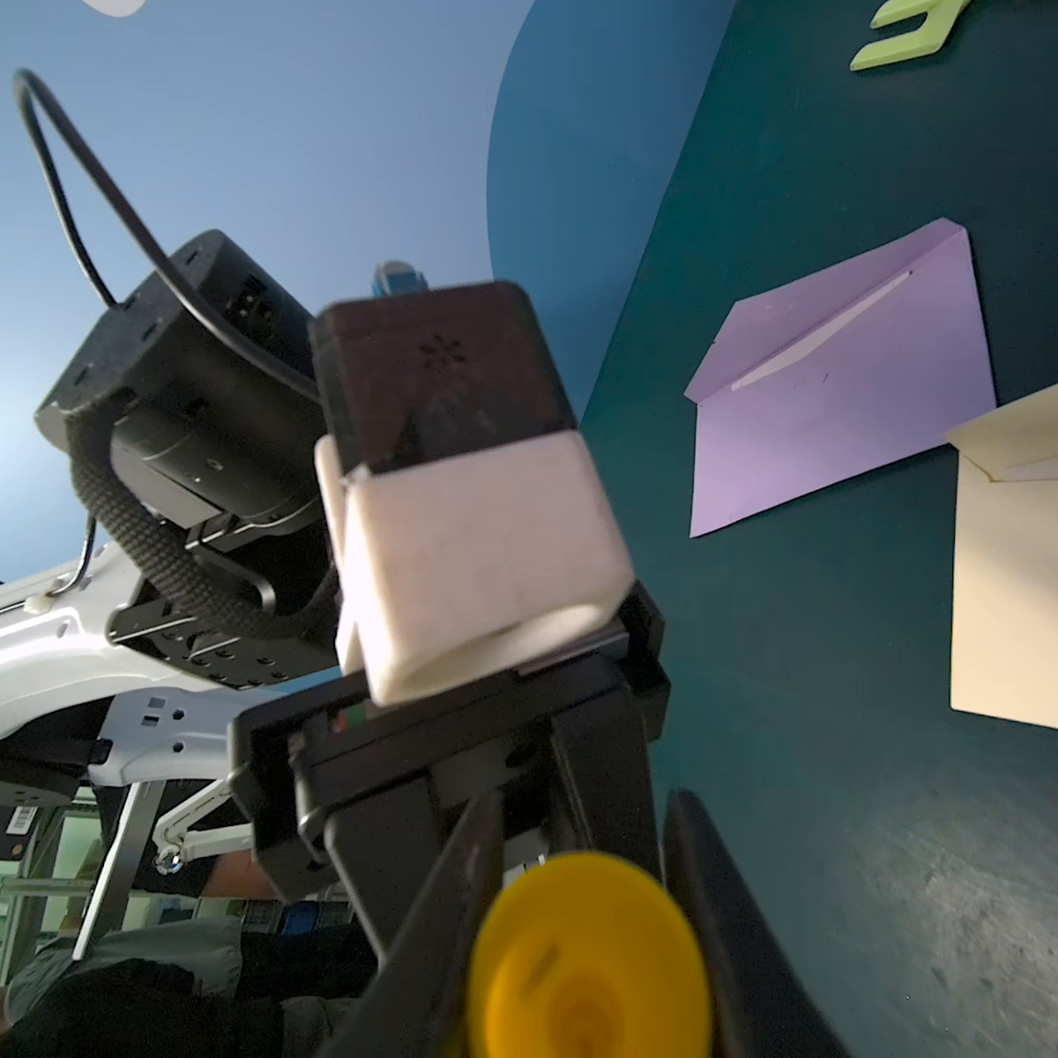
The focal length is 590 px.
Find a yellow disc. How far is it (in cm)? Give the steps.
Pixel: (584, 960)
Opposite edges: (473, 955), (700, 955)
Apparent size = 700 - 473 = 227 px
True size ~ 2.7 cm
Distance from the camera = focal length * true size / apparent size = 590 * 2.7 / 227 = 7.0 cm
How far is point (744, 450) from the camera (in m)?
0.427
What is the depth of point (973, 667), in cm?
25.5
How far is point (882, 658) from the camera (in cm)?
29.4
